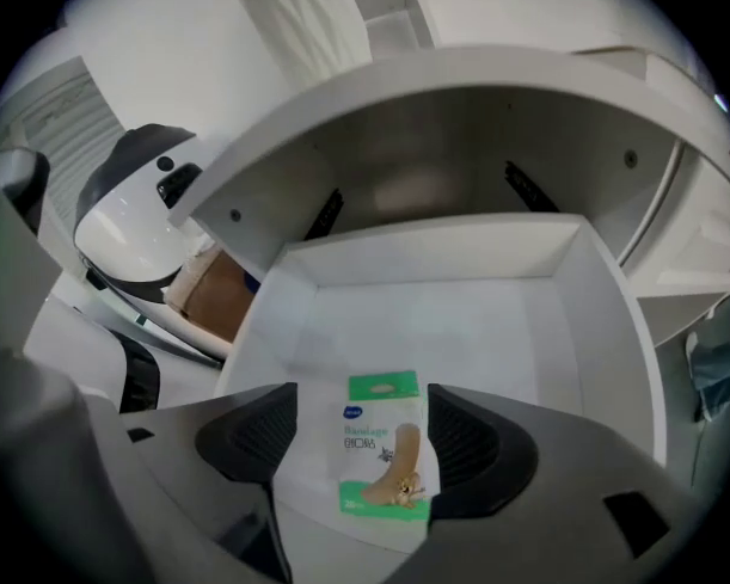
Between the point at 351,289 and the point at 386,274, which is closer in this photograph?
the point at 386,274

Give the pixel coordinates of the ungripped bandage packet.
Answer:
(384, 456)

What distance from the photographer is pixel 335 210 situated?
37.5 cm

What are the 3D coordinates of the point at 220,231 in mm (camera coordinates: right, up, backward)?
(-154, 66, -158)

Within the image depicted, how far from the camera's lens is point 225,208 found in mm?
160

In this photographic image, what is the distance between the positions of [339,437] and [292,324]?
0.144 metres

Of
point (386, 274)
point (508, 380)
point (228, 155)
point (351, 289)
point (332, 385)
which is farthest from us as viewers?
point (351, 289)

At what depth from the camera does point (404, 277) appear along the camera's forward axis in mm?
215

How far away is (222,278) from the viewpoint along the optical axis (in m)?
0.249

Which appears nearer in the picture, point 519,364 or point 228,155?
point 228,155

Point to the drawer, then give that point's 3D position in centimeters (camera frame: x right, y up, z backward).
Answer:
(486, 306), at (13.2, -1.5, -17.3)

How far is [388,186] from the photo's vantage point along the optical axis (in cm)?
36.7

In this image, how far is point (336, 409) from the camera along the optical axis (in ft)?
0.543

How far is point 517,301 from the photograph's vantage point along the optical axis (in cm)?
16.1

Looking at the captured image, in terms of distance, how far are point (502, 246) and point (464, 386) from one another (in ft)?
0.445

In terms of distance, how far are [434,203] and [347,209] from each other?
0.203 m

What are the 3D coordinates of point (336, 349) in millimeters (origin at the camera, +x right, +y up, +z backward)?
(-34, -68, -207)

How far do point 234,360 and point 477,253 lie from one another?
0.258m

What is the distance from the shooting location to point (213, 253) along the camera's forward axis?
24.5 centimetres
